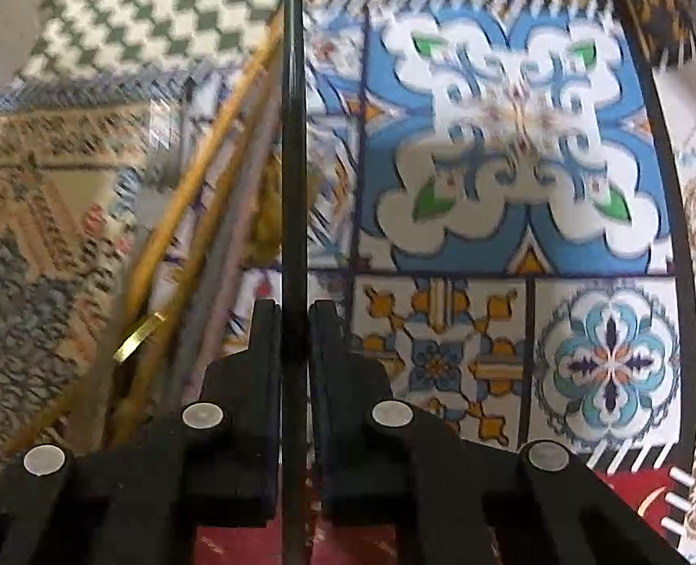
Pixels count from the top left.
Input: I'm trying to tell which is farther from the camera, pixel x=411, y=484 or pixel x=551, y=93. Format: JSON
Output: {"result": "pixel x=551, y=93"}
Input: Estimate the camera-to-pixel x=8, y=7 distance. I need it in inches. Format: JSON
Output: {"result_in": 8.3}
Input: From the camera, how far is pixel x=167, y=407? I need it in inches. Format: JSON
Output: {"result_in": 7.3}
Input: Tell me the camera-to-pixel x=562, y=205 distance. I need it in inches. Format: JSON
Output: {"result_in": 7.4}
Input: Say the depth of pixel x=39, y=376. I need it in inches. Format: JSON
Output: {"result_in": 7.7}
